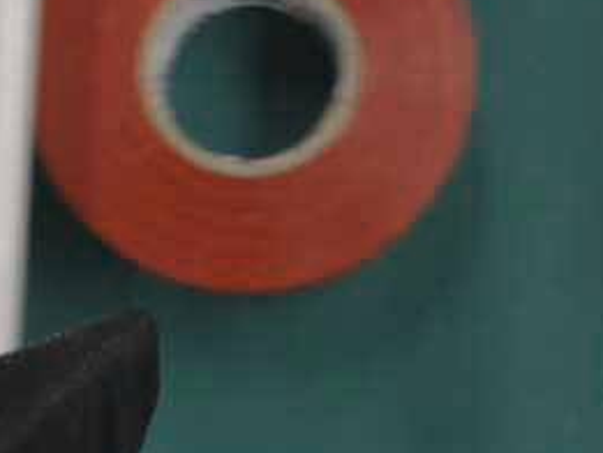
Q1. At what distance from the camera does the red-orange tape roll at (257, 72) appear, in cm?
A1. about 26.6 centimetres

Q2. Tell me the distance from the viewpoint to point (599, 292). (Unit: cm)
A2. about 26.2 centimetres

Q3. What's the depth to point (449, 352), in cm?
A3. about 26.0 centimetres

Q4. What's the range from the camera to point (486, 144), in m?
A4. about 0.265 metres

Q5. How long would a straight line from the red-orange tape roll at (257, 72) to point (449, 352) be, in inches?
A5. about 2.4 inches

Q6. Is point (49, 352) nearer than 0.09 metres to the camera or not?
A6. no

